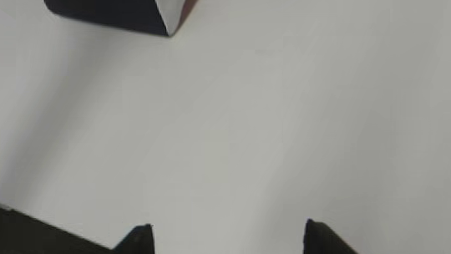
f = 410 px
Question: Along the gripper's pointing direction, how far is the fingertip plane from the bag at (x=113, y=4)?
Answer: About 32 centimeters

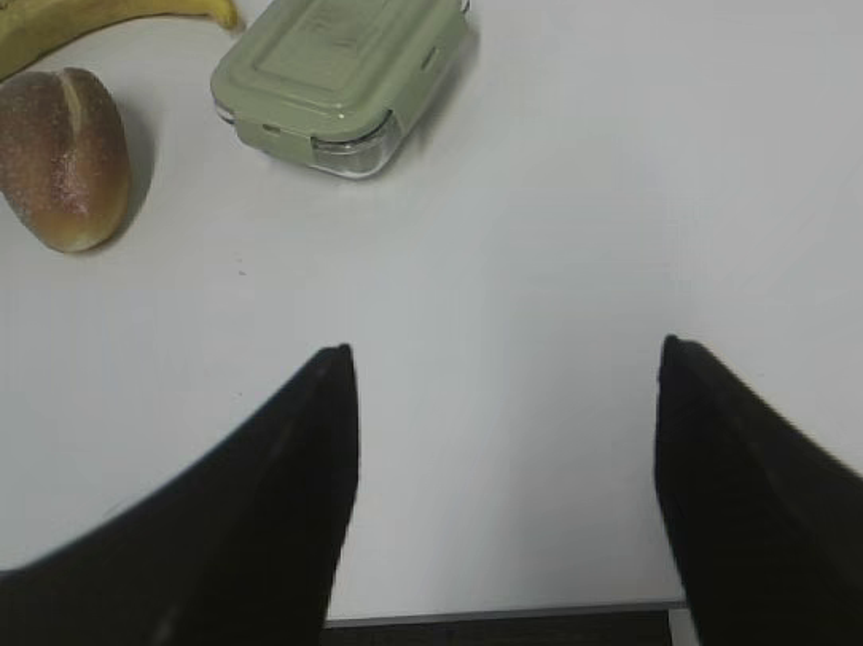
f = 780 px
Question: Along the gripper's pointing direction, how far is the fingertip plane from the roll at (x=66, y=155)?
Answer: About 28 centimeters

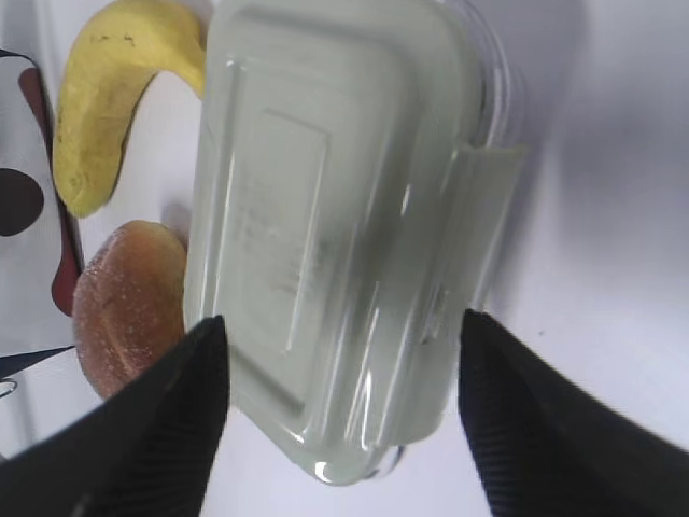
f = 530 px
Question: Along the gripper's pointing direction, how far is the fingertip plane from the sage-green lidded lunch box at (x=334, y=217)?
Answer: About 3 centimeters

